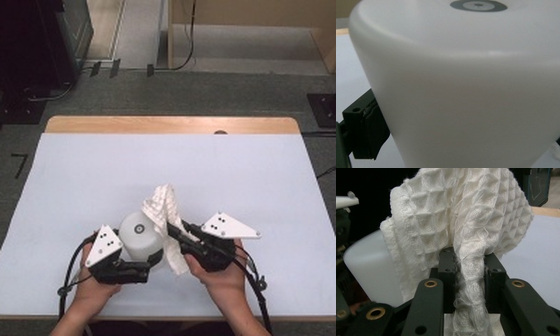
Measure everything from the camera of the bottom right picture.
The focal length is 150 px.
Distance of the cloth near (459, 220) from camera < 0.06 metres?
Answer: Nope
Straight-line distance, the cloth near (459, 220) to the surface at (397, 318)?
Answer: Around 0.06 metres
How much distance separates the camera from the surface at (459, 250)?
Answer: Around 0.09 metres
